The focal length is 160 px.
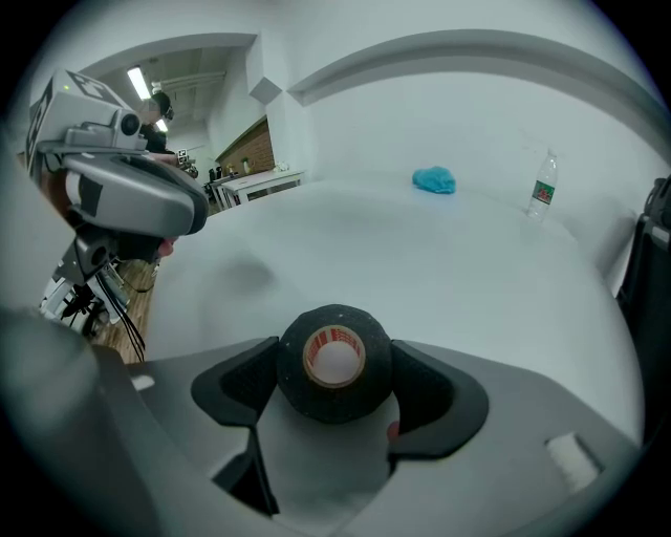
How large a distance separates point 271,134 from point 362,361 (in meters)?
1.91

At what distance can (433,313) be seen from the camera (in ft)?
0.41

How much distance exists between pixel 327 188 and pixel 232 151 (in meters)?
3.80

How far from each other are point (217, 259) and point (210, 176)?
17.293ft

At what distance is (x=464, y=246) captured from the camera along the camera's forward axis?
0.20m

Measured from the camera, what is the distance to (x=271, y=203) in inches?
16.67

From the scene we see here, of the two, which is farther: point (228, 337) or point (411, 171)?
point (411, 171)

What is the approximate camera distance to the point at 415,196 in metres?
0.40

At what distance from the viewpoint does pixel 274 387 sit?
0.09 m

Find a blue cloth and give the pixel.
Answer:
[434, 179]

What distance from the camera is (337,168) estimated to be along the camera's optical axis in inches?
44.67

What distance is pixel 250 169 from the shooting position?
92.19 inches

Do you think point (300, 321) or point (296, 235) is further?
point (296, 235)

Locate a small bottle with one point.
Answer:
(542, 187)

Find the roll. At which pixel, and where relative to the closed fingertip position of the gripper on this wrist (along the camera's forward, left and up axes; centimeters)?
(333,361), offset (0.2, -0.5, -1.9)

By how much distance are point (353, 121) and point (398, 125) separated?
13.00 inches

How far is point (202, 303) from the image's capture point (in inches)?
5.88

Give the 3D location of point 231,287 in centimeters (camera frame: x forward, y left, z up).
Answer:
(16.7, 12.5, -2.7)

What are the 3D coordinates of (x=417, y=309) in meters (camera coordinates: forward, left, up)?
(0.130, -0.072, -0.040)

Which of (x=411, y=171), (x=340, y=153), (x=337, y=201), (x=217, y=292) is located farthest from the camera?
(x=340, y=153)
